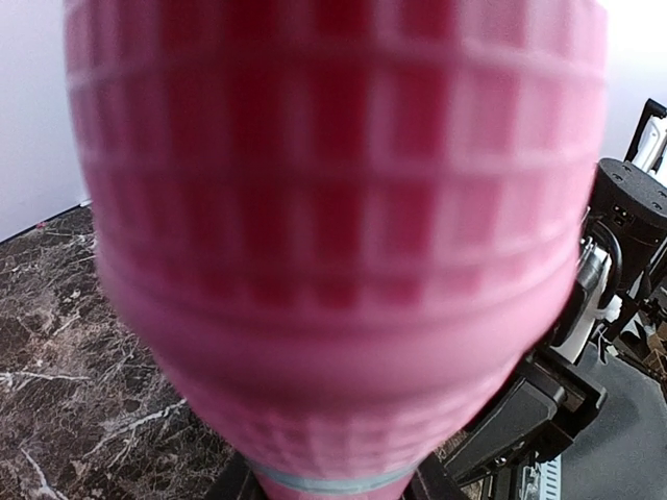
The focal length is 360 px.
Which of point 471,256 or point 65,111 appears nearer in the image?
point 471,256

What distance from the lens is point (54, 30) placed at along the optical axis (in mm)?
330

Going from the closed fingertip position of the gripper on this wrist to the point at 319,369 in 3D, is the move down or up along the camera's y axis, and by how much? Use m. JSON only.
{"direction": "up", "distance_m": 0.040}

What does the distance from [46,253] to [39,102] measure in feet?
0.724

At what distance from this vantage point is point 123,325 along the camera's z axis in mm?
363

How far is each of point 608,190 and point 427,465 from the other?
0.544 feet

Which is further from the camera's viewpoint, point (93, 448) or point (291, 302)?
point (93, 448)

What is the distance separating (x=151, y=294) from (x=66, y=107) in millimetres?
578

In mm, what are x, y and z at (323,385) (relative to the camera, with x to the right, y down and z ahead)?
(0, 17, 43)

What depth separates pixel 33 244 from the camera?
1.317ft

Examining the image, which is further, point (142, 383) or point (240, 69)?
point (142, 383)

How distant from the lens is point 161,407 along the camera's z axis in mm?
303

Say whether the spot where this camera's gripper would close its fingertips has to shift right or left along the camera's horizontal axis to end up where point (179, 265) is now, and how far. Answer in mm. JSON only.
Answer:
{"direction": "left", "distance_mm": 20}

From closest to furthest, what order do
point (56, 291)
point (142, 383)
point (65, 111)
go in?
1. point (142, 383)
2. point (56, 291)
3. point (65, 111)

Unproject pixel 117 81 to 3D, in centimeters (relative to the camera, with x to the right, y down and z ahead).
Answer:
(-2.4, -2.0, 3.4)

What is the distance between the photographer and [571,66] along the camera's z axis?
3.1cm

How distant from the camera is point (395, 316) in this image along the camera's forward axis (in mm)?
40

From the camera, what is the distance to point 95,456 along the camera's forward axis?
23.7cm

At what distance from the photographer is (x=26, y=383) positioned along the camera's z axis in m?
0.256

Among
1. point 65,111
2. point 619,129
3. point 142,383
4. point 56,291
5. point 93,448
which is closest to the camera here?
point 93,448

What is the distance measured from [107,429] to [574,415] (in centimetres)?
35.8

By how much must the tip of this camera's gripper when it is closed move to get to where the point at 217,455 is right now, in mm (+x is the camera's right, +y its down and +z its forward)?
(-100, 132, 187)

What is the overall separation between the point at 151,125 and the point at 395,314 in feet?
0.115

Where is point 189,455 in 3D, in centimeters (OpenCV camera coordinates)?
(-3.3, 5.0, 7.4)

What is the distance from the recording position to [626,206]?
5.20 inches

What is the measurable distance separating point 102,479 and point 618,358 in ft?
3.100

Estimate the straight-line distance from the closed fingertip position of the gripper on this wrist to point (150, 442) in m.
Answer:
0.270
